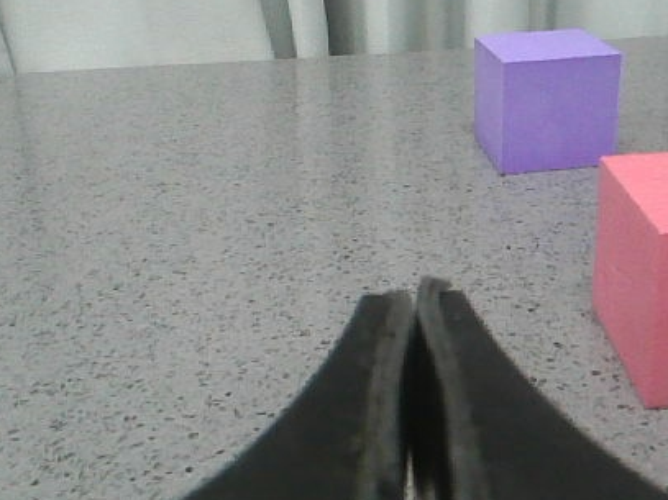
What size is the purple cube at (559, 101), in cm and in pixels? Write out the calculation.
Actual size ≈ 7.8 cm
Opposite edges: (475, 101), (617, 101)
Size in pixels = 617 - 475 = 142 px
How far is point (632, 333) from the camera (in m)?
0.249
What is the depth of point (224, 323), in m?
0.291
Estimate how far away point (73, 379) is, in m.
0.264
